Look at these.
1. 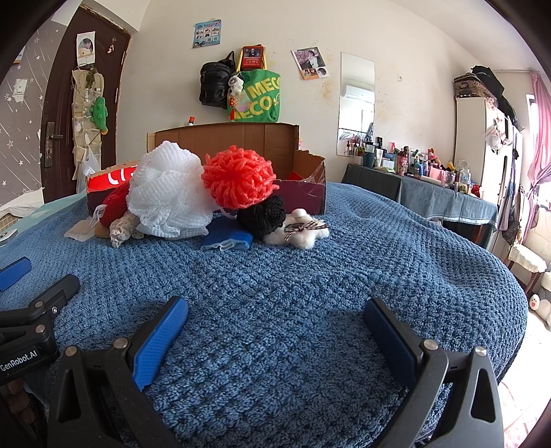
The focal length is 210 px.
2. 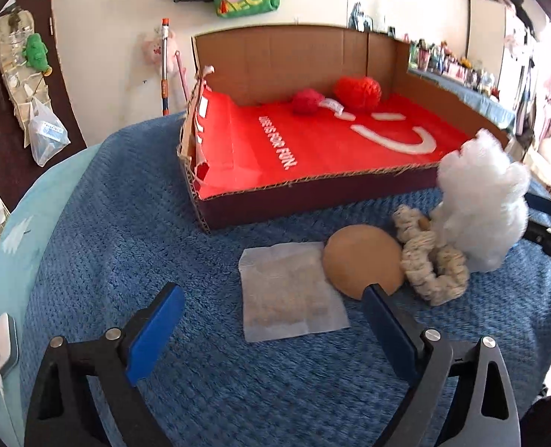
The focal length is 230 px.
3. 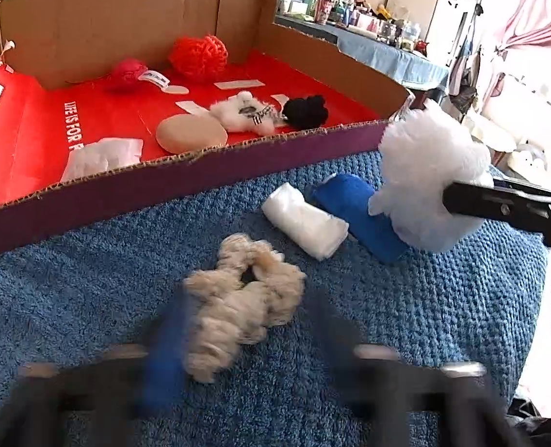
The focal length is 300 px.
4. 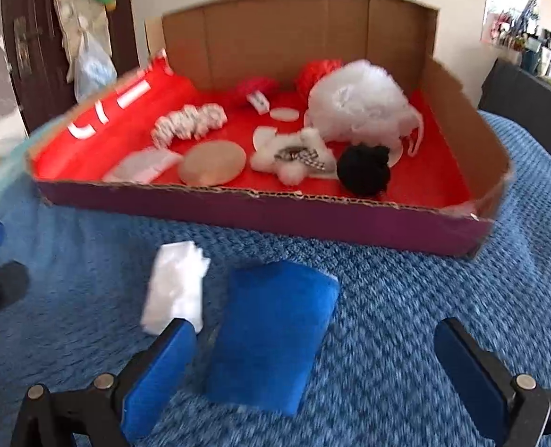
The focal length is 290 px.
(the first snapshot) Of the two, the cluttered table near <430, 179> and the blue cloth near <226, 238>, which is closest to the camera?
blue cloth
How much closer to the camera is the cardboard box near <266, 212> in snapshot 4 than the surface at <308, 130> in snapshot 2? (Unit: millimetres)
111
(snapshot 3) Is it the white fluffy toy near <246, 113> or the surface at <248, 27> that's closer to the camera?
white fluffy toy near <246, 113>
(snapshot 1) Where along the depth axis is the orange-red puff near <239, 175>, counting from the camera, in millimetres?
148
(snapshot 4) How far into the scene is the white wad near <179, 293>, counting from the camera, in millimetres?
133
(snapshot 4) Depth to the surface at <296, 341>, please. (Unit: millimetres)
116
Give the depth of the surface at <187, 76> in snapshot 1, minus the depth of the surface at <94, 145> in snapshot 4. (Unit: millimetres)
819
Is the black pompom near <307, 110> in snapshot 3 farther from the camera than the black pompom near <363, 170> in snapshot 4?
Yep
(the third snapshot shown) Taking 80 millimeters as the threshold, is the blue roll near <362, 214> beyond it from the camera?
Yep
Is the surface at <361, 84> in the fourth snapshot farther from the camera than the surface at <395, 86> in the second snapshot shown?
Nope
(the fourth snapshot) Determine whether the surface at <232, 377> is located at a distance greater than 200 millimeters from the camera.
Nope
